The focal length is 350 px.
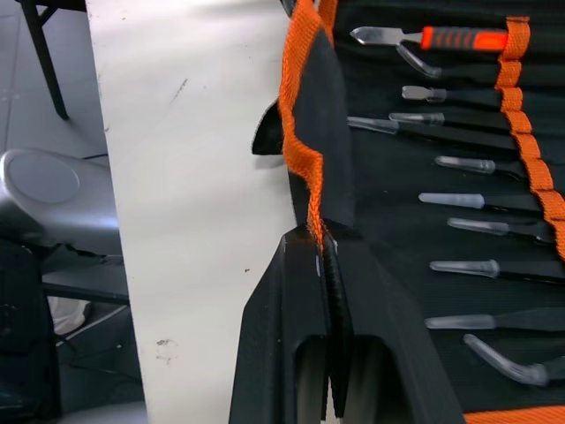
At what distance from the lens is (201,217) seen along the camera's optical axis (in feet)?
0.501

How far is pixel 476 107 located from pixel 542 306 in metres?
0.100

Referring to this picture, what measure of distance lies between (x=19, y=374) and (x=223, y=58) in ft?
0.821

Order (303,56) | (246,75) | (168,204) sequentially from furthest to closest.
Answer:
(246,75) → (168,204) → (303,56)

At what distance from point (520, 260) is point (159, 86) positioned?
195 millimetres

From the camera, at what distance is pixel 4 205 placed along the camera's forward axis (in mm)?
273

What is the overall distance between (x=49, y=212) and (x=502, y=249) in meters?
0.321

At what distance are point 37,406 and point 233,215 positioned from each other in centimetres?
21.6

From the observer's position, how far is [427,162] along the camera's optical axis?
0.162 meters

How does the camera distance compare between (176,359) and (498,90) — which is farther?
(498,90)

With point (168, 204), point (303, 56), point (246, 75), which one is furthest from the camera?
point (246, 75)

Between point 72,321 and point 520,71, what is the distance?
0.921 metres

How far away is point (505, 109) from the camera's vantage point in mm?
172

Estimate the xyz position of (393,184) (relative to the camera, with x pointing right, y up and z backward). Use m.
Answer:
(0.050, 0.011, -0.155)

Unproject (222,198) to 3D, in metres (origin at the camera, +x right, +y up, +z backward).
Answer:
(-0.027, 0.005, -0.157)

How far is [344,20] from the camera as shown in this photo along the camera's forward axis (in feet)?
0.593

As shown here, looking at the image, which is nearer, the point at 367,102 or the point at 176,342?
the point at 176,342

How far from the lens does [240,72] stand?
7.71 inches

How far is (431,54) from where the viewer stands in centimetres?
18.1

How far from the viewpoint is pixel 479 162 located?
0.160 metres

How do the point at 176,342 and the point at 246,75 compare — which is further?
the point at 246,75

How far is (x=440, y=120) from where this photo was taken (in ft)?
0.558

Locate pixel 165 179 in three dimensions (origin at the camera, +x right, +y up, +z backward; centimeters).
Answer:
(-5.5, 1.4, -16.2)
